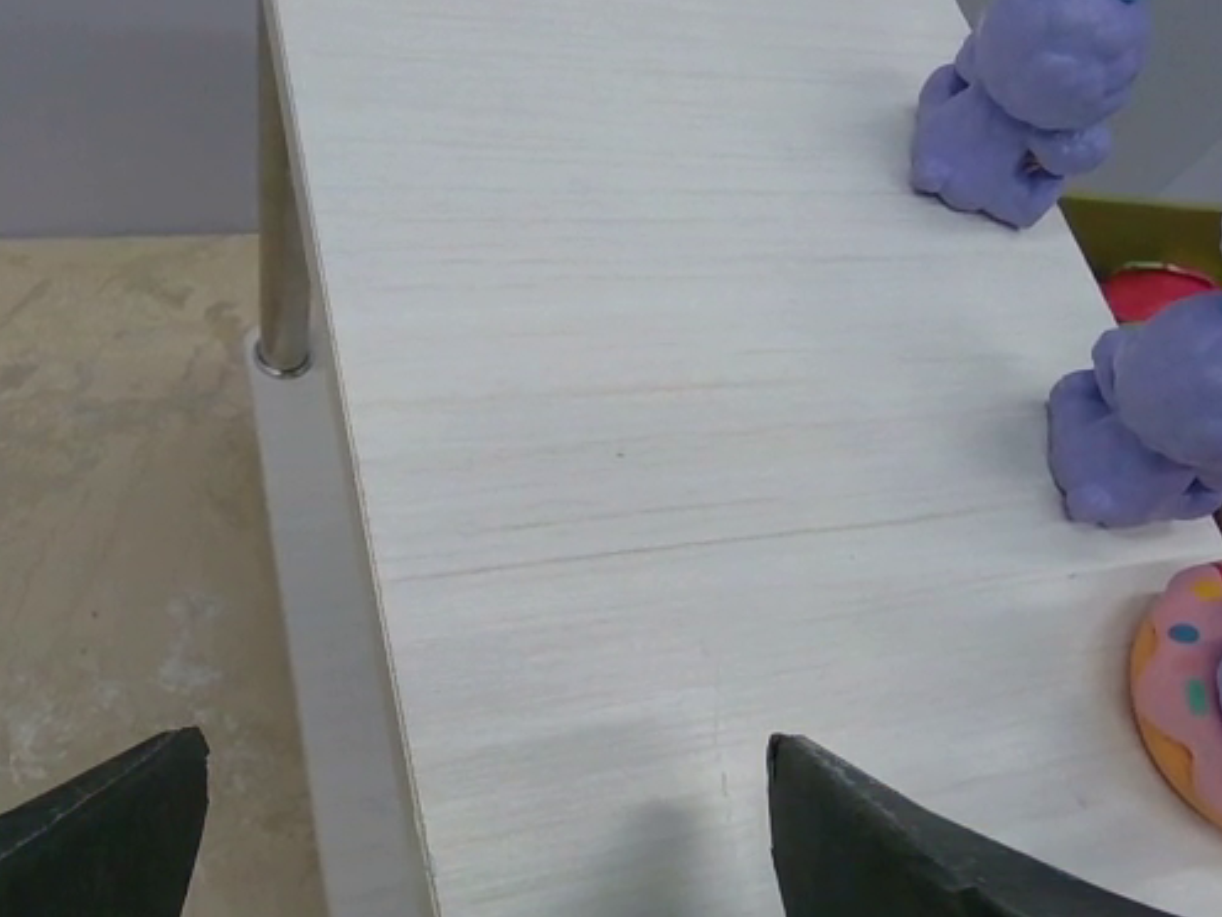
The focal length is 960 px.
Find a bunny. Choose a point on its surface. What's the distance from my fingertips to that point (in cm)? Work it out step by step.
Where the fingertips would meet: pixel (482, 753), depth: about 14.8 cm
Bunny: pixel (1008, 119), depth: about 22.3 cm
Ahead = object depth - fingertip depth = 22.3 - 14.8 = 7.5 cm
Right of the fingertips: about 11.9 cm
Down from the fingertips: about -13.6 cm
Straight-line distance = sqrt(ahead^2 + right^2 + down^2) = sqrt(7.5^2 + 11.9^2 + (-13.6)^2) = 19.6 cm
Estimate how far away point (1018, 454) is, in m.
0.217
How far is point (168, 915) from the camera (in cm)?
13.2
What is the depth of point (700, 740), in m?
0.172
